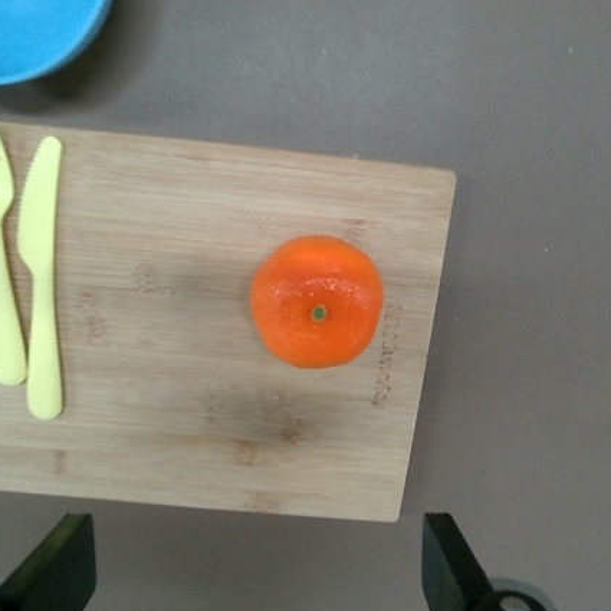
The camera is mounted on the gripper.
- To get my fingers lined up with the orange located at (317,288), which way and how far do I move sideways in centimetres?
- right by 2.1 centimetres
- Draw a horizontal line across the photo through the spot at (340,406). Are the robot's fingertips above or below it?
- below
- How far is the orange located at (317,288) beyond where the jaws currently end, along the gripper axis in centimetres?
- 12.9 centimetres
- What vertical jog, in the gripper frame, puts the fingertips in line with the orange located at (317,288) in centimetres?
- up by 6.5 centimetres
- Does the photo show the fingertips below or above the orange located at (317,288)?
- below
